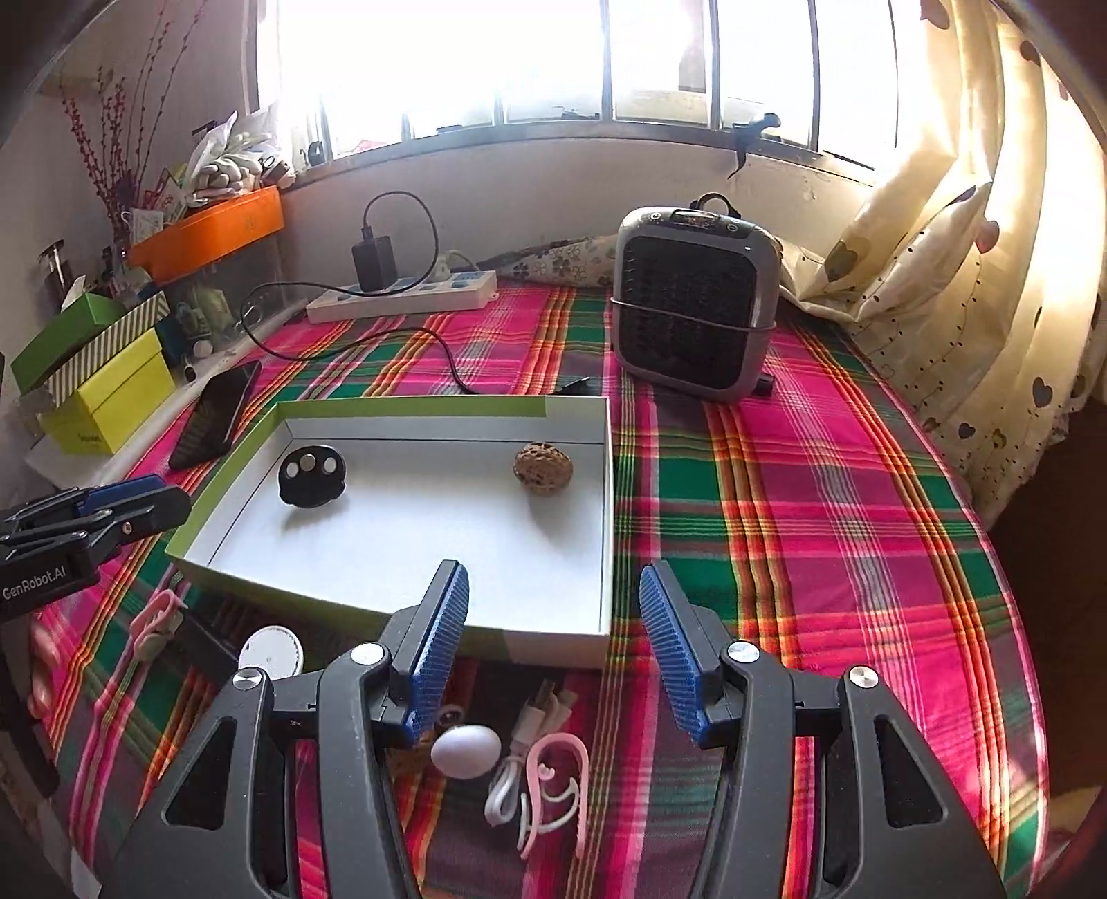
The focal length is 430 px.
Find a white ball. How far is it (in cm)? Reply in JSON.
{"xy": [467, 750], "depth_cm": 12.0}
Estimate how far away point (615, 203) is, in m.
0.46
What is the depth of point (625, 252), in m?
0.26
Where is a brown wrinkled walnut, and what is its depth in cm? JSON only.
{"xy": [544, 469], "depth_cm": 21.8}
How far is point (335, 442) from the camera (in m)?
0.28
